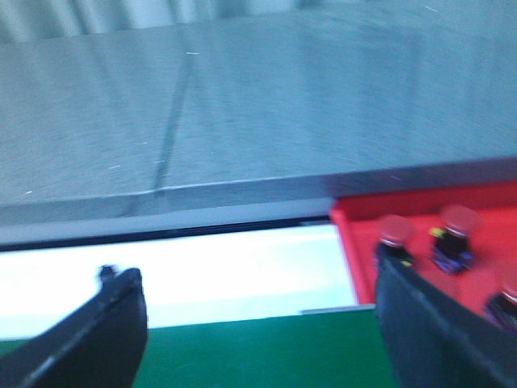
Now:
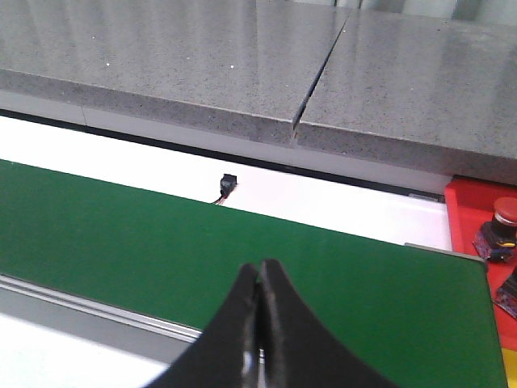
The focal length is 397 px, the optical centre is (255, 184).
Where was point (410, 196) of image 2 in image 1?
[302, 224]
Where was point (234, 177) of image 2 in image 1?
[109, 268]
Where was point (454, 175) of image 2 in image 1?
[335, 197]
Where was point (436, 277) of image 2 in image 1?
[339, 345]
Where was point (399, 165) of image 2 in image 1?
[280, 201]
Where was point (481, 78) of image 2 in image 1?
[336, 77]
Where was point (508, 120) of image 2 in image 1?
[369, 122]
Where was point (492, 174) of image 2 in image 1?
[368, 187]
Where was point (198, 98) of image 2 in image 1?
[37, 193]
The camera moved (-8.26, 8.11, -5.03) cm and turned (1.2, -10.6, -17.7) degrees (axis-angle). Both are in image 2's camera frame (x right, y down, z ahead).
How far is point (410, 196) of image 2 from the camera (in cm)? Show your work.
In image 1: (302, 224)
Lens distortion: small
Corrected for the turn = (302, 224) rotated by (-1.2, 10.6, 17.7) degrees = (361, 258)
Shift in y = 258 - 196 = 62 px
Pixels from centre = 258 - 184 = 74 px
Depth = (focal length * move down - pixels from centre * move ahead) / shift = (397 * 8.11 - 74 * (-5.03)) / 62 = (3219.67 - (-372.22)) / 62 = 3591.89 / 62 = 57.9 cm
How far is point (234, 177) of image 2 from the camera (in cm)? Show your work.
In image 1: (109, 268)
Lens distortion: small
Corrected for the turn = (109, 268) rotated by (-1.2, 10.6, 17.7) degrees = (168, 237)
Shift in x = 168 - 234 = -66 px
Pixels from centre = 168 - 255 = -87 px
Depth = (focal length * move right - pixels from centre * move ahead) / shift = (397 * (-8.26) - (-87) * (-5.03)) / (-66) = (-3279.22 - 437.61) / (-66) = -3716.83 / (-66) = 56.3 cm
